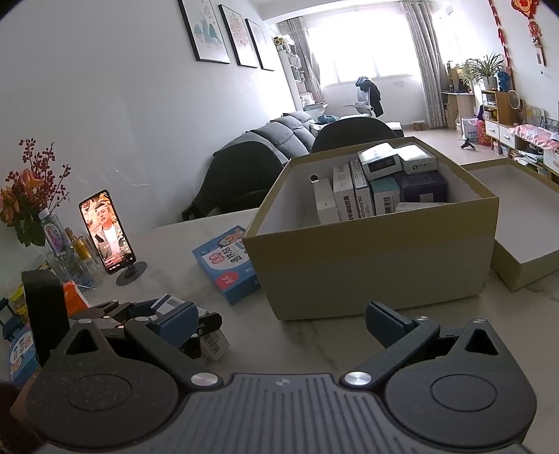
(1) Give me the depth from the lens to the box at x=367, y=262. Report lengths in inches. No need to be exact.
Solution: From the viewpoint of this photo, the box at x=367, y=262 is 9 in away.
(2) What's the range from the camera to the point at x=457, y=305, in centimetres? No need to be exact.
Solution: The point at x=457, y=305 has a depth from the camera of 23 cm.
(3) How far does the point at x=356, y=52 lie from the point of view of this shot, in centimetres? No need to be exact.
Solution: The camera sees the point at x=356, y=52 at a depth of 355 cm.
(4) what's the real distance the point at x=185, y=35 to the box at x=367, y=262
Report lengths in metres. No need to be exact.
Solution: The actual distance between the point at x=185, y=35 and the box at x=367, y=262 is close to 1.79 m.
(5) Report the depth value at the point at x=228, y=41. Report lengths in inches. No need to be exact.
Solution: Relative to the camera, the point at x=228, y=41 sits at a depth of 68 in.
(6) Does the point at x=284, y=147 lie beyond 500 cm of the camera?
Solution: No.
